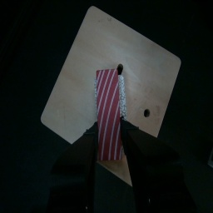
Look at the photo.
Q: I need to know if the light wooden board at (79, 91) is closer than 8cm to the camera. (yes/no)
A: No.
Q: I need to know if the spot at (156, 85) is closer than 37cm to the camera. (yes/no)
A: Yes.
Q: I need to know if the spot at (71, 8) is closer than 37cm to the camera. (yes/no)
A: Yes.
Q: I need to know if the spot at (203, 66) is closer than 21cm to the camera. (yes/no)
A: No.
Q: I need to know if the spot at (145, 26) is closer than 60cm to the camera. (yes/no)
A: Yes.
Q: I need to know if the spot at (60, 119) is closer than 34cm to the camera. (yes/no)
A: Yes.
